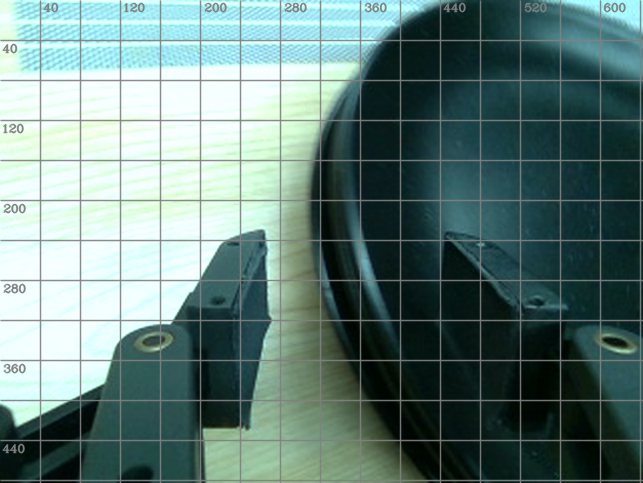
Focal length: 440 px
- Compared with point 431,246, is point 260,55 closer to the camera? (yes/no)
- no
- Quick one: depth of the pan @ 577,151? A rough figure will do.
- 18 centimeters
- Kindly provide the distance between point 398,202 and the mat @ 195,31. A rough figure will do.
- 12 centimeters
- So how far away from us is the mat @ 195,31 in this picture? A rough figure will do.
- 18 centimeters
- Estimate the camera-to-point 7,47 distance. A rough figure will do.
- 16 centimeters
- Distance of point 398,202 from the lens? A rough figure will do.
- 13 centimeters
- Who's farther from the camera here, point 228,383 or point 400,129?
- point 400,129
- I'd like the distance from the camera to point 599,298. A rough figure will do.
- 16 centimeters
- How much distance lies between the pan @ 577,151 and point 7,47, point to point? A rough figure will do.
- 23 centimeters
